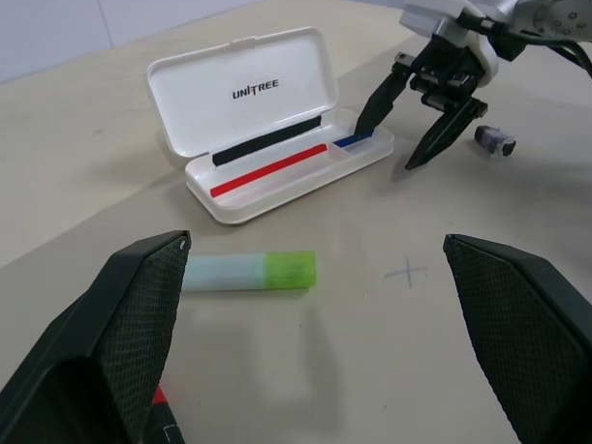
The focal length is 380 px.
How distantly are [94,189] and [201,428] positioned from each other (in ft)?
0.80

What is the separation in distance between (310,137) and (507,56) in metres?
0.18

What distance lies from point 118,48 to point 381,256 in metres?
0.61

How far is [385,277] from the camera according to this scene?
0.823ft

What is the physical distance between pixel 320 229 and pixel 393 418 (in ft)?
0.46

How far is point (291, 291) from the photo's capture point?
24.6 cm

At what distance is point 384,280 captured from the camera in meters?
0.25

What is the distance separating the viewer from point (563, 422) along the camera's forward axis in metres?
0.06

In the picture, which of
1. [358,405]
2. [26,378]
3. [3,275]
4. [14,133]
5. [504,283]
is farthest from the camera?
[14,133]

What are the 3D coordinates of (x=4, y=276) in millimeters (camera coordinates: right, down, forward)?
(-210, 39, 269)

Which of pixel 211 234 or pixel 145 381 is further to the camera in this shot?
pixel 211 234

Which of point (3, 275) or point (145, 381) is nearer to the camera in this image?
point (145, 381)

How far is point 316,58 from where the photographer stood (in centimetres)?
36.8

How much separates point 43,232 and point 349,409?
270mm

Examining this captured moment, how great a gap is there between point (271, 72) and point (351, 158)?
11.3cm

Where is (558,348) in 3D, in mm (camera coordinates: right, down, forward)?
(43, 21, 62)

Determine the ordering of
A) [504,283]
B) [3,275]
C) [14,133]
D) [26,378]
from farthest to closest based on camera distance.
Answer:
1. [14,133]
2. [3,275]
3. [504,283]
4. [26,378]

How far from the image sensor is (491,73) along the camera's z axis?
1.030ft

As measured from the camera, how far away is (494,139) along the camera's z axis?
0.34 m

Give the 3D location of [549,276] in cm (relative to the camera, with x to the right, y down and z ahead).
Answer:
(4.8, 1.0, 7.2)

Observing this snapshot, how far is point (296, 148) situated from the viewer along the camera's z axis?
1.203 ft

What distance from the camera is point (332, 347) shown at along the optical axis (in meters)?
0.21

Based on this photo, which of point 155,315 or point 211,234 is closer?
point 155,315
